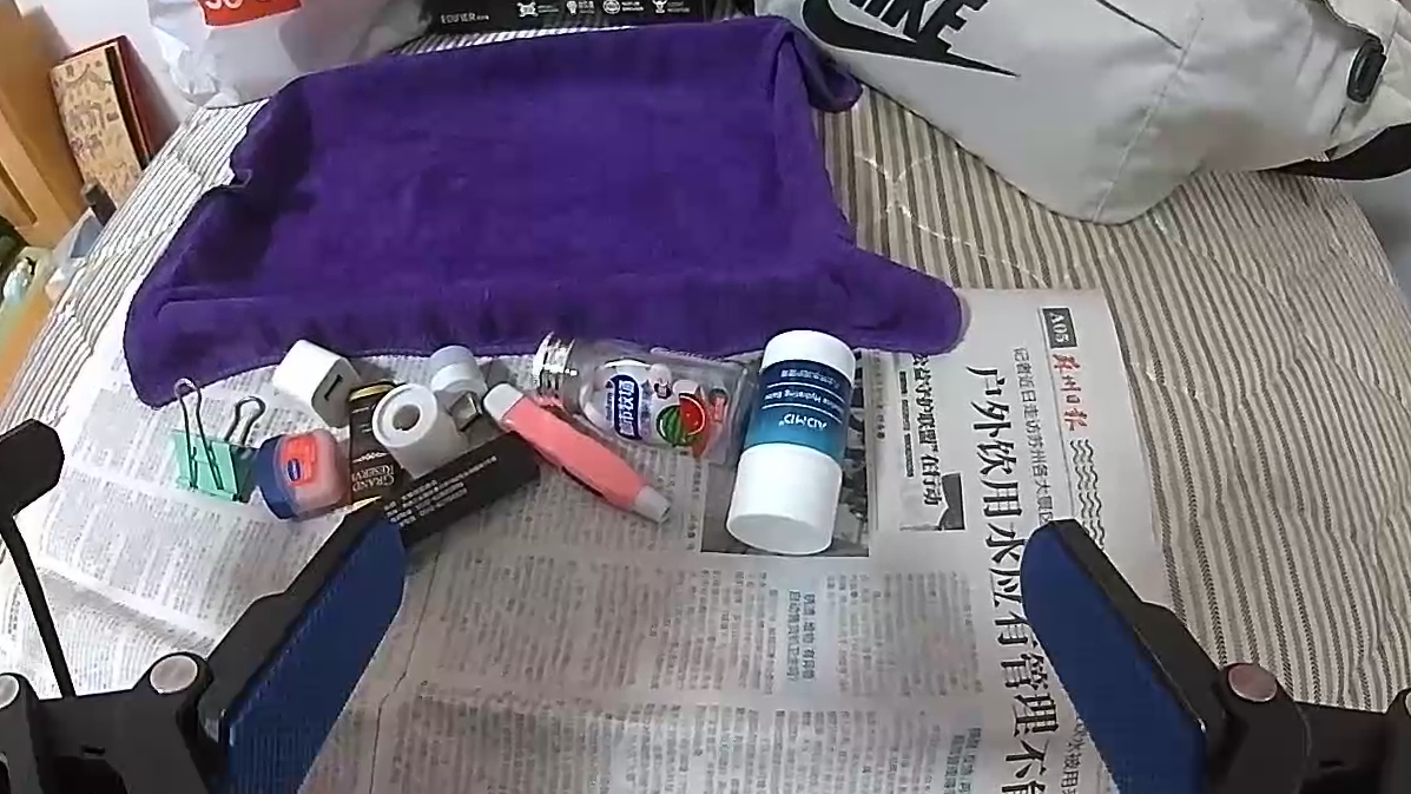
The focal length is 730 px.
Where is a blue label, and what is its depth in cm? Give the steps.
Location: (800, 407)
Opposite edges: (756, 402), (846, 413)
Span in pixels = sqrt((846 - 756)**2 + (413 - 402)**2) = 91 px
Real span ~ 3.1 cm
Distance = focal length * real span / span in pixels = 730 * 3.1 / 91 = 24.9 cm
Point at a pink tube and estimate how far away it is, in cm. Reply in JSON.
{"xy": [571, 450], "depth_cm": 26.2}
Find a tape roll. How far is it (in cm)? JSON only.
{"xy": [414, 428], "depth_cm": 24.9}
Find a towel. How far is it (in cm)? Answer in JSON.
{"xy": [637, 184], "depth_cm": 36.4}
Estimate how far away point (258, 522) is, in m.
0.25
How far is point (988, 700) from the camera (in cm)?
19.9
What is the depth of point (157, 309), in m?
0.28
